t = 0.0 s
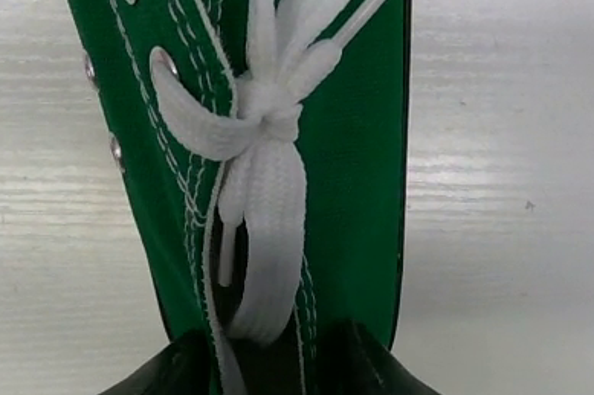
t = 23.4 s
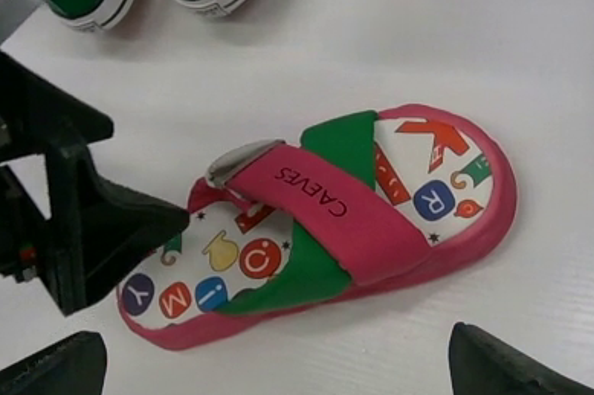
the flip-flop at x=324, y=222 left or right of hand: right
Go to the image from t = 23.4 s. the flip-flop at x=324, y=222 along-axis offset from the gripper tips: 13.1 cm
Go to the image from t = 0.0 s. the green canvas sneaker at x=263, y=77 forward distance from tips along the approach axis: 1.5 cm
